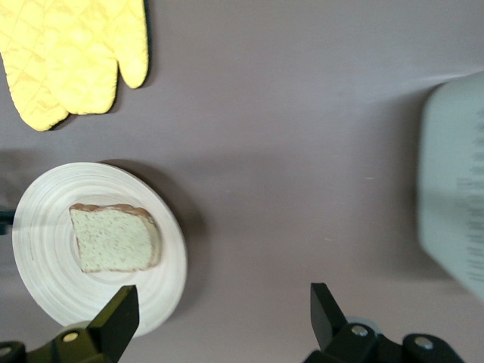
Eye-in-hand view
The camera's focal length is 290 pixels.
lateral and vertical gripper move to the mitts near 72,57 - left: 234 millimeters, up: 210 millimeters
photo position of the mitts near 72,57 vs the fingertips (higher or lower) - higher
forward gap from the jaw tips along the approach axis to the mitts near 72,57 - 282 millimeters
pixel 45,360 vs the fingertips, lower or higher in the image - lower
